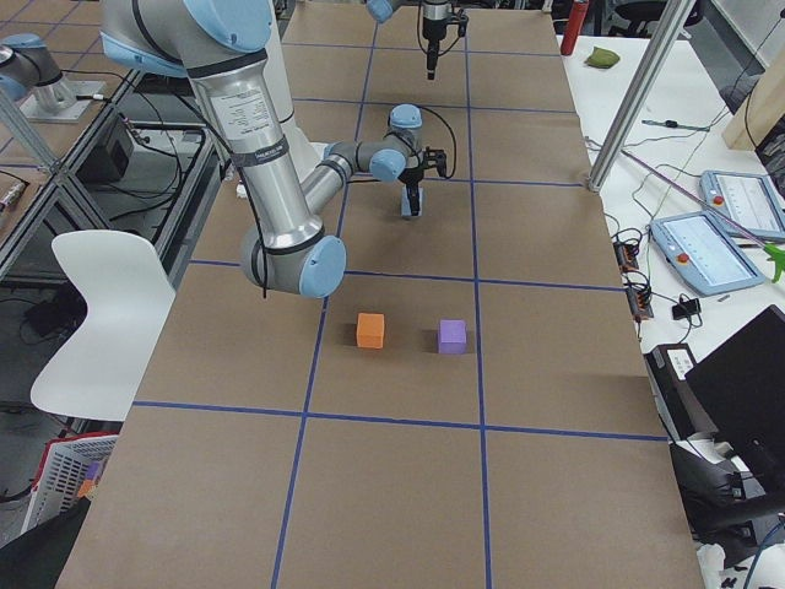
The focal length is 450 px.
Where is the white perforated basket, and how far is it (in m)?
(71, 465), 1.663 m
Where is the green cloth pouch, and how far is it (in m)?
(600, 58), 2.041 m
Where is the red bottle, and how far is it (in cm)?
(575, 22), 198.7 cm
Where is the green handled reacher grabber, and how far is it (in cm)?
(777, 254), 130.0 cm
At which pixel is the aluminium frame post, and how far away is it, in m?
(642, 95), 1.152 m
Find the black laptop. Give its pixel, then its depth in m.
(741, 383), 0.864 m
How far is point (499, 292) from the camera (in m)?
1.212
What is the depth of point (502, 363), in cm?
109.1
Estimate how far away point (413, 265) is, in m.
1.260
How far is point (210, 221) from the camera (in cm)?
134.6
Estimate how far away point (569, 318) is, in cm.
116.3
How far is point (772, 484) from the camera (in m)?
0.876
